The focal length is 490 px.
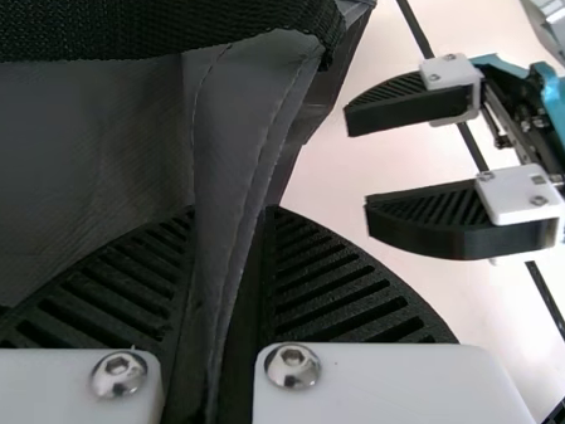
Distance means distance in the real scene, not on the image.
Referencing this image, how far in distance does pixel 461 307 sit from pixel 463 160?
0.16 metres

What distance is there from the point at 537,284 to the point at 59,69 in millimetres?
521

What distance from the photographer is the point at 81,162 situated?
30.9 cm

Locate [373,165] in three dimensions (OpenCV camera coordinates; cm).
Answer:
(8.7, -4.5, 47.2)

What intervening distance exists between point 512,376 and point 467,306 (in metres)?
0.08

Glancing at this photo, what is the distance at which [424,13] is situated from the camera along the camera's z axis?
1.880 feet

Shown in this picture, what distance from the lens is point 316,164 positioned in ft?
1.44

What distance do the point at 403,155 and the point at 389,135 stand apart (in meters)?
0.03

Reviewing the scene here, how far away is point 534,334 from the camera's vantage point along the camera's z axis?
20.77 inches

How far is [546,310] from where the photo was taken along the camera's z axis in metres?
0.55

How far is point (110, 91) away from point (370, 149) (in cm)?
25.3

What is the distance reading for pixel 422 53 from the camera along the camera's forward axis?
1.810 ft

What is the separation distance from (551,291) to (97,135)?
0.51 meters

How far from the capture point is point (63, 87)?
31.0 centimetres

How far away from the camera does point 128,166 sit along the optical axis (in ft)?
1.07

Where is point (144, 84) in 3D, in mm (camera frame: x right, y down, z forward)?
(-97, -89, 337)

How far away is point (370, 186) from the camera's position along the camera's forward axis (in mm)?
464

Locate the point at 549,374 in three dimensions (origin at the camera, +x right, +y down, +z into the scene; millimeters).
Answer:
(275, 167, 524)
